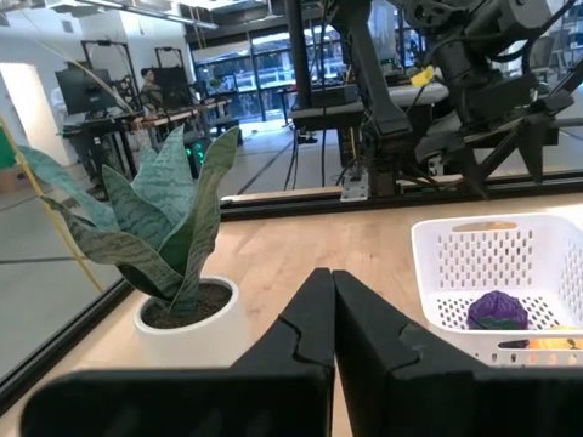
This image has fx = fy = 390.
Give me the range from the camera to the spot at (20, 196). In cm, please. Answer: About 510.9 centimetres.
What is the distance between the camera and the spot at (224, 90)? In cm, please. Answer: About 460.5 centimetres.
If I drew a straight line from the spot at (369, 194) to the spot at (20, 196), how long would it be? In cm, please. Answer: About 571.0 centimetres.
Can you tell if the spot at (519, 322) is more than 10 centimetres away from the camera? True or false? Answer: True.
How far does the spot at (114, 250) lie from the point of view of this shot? In cm, please. Answer: About 28.8 centimetres.
How far is the spot at (519, 322) away from the spot at (114, 250)? In cm, please. Answer: About 32.5 centimetres.
Please identify which of the spot at (339, 313) and the spot at (369, 194) is nearest the camera. Answer: The spot at (339, 313).
